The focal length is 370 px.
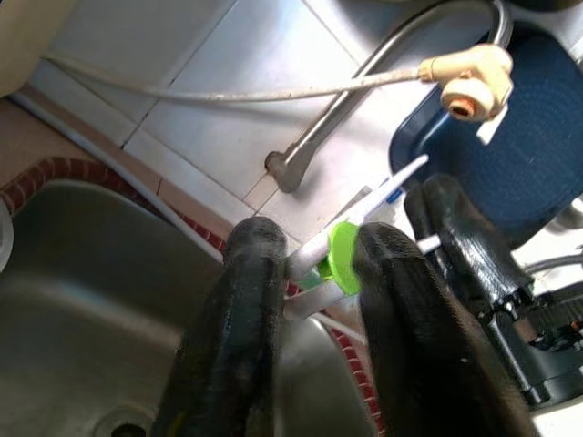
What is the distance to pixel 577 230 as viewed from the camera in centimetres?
70.6

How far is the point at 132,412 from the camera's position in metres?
0.379

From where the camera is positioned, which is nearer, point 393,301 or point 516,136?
point 393,301

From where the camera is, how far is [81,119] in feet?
1.385

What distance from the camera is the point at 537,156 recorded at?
51.1 centimetres

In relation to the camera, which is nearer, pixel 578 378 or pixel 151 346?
pixel 578 378

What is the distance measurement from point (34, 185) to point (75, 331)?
182 millimetres

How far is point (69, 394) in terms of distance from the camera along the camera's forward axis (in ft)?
1.136

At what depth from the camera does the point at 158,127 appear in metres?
0.449

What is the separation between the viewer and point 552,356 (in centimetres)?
15.2

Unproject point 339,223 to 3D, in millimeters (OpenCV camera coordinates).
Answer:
(15, 2, 121)

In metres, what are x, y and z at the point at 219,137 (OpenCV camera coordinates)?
(-0.095, -0.103, 0.473)

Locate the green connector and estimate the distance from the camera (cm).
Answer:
(342, 258), 11.5 cm

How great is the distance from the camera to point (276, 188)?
0.527 metres

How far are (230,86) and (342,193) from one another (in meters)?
0.226

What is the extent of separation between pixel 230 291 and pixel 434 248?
0.144 meters

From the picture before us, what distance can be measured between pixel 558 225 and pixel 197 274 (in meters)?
0.651

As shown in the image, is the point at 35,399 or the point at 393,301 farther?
the point at 35,399
